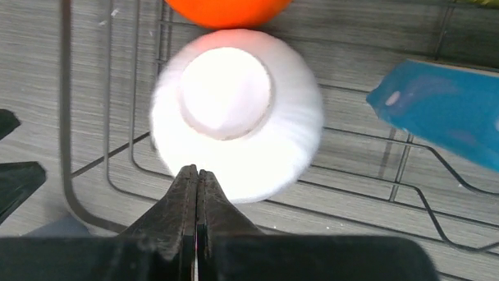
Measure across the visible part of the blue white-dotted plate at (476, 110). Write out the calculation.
Actual size ≈ 2.9 cm
Edges: (454, 152), (481, 70)
Size in the image = √((481 − 454)² + (152 − 70)²) = 86 px
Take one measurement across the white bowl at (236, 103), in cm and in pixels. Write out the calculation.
Actual size ≈ 10.7 cm
Edges: (159, 76), (316, 149)
Size in the image = √((316 − 159)² + (149 − 76)²) = 173 px
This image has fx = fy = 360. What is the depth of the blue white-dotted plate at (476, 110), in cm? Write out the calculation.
Depth = focal length × actual size / size in the image = 360 × 2.9 / 86 = 12.1 cm
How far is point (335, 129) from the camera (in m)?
0.28
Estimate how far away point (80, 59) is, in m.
0.33
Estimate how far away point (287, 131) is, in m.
0.20
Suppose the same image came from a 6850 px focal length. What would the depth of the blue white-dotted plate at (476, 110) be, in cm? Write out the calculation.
Depth = focal length × actual size / size in the image = 6850 × 2.9 / 86 = 231.0 cm
